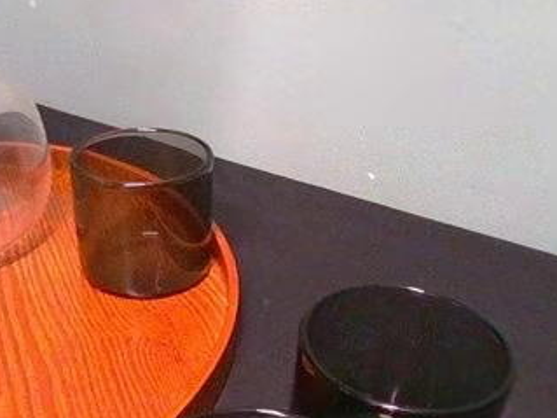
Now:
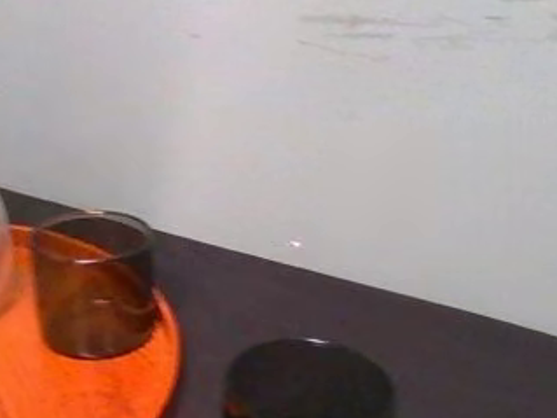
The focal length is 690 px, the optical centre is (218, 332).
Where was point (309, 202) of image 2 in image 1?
[391, 126]
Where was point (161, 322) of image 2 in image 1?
[218, 260]
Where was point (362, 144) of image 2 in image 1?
[460, 58]
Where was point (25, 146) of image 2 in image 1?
[71, 59]
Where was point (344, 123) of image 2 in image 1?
[440, 32]
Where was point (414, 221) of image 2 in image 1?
[516, 151]
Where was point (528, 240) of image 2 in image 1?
out of view
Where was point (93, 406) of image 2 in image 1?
[139, 354]
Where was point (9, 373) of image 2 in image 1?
[46, 311]
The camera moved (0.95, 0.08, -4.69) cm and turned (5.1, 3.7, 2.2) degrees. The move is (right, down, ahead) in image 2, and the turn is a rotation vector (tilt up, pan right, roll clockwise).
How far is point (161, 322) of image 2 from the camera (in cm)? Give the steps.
Same point in image 1: (218, 260)
Lens distortion: small
With the camera's turn undone = (218, 260) rotated by (-5.1, -3.7, -2.2) degrees = (172, 323)
Shift in x = 172 − 161 = 11 px
Pixels from centre = 172 − 218 = -46 px
Depth = (focal length × move right − pixels from centre × move ahead) ÷ shift = (690 × 0.95 − (-46) × (-4.69)) ÷ 11 = (655.5 − 215.74) ÷ 11 = 439.76 ÷ 11 = 40.0 cm
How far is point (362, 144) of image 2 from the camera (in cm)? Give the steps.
Same point in image 1: (460, 58)
Lens distortion: small
With the camera's turn undone = (460, 58) rotated by (-5.1, -3.7, -2.2) degrees = (396, 124)
Shift in x = 396 − 362 = 34 px
Pixels from centre = 396 − 218 = 178 px
Depth = (focal length × move right − pixels from centre × move ahead) ÷ shift = (690 × 0.95 − 178 × (-4.69)) ÷ 34 = (655.5 − (-834.82)) ÷ 34 = 1490.32 ÷ 34 = 43.8 cm
